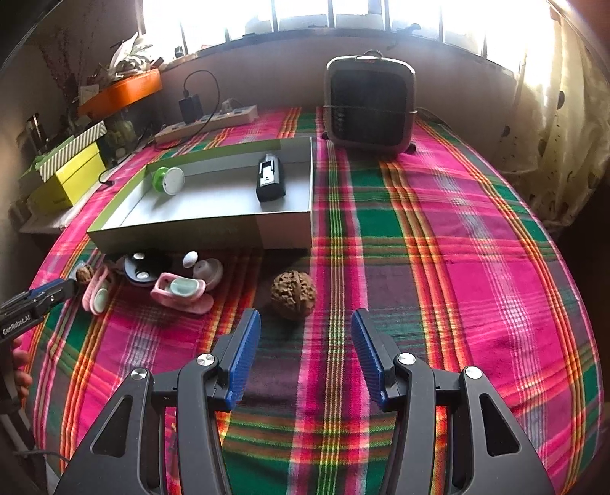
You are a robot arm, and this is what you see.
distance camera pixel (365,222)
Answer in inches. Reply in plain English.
Its depth is about 7.8 inches.
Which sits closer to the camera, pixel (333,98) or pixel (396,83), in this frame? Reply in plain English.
Pixel (396,83), it seems.
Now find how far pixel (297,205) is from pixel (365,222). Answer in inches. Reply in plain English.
I get 2.5 inches.
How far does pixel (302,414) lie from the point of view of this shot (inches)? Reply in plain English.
Somewhere near 4.1 inches.
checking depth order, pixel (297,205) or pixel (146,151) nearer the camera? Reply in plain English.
pixel (297,205)
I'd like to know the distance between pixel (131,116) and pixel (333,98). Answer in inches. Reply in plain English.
22.6 inches or so.
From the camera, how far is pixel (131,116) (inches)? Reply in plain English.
Pixel (131,116) sits about 17.0 inches away.
